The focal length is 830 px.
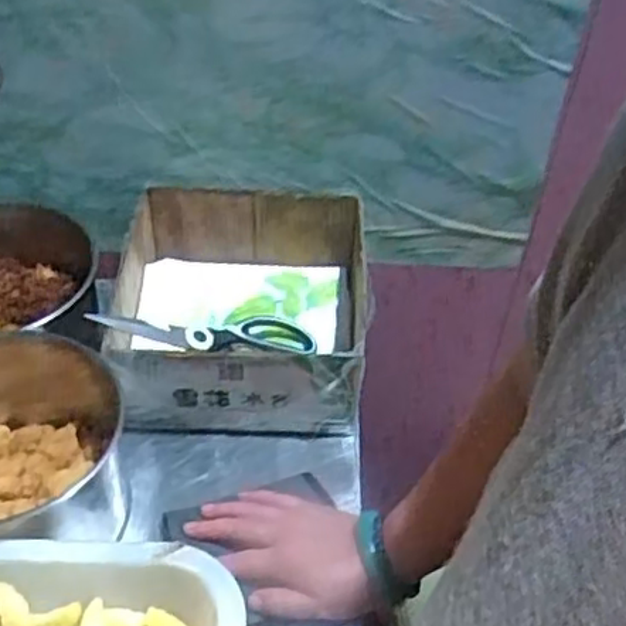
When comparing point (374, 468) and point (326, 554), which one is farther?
point (374, 468)

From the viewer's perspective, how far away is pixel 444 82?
2.320 ft

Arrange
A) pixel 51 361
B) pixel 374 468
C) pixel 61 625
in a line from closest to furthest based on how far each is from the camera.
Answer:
1. pixel 61 625
2. pixel 51 361
3. pixel 374 468

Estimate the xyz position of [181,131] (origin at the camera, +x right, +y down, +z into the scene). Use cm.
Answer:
(-11.9, -16.5, 77.2)

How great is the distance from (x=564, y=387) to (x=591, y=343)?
1.6 cm

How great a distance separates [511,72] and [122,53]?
331 millimetres

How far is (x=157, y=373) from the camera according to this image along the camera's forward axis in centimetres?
66.9

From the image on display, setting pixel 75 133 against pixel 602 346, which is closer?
pixel 602 346

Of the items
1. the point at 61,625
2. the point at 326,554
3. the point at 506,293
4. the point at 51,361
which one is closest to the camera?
the point at 61,625

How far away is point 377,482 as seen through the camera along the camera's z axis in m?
1.010

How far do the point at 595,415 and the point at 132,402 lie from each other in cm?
52.0

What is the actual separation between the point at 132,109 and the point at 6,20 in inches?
4.78

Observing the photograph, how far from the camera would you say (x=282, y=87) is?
0.736 meters

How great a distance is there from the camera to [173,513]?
25.68 inches

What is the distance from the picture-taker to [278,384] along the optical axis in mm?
675

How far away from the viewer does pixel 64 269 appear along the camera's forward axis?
81.3 centimetres

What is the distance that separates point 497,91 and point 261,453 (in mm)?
371

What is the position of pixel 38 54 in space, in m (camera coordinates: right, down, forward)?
(-0.228, -0.215, 0.714)

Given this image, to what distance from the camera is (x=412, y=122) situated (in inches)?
29.05

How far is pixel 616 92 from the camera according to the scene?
73.1 cm

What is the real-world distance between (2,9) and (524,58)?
17.20 inches

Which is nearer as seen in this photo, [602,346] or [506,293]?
[602,346]

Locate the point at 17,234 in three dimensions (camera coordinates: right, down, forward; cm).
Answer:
(-27.1, -7.2, 77.9)
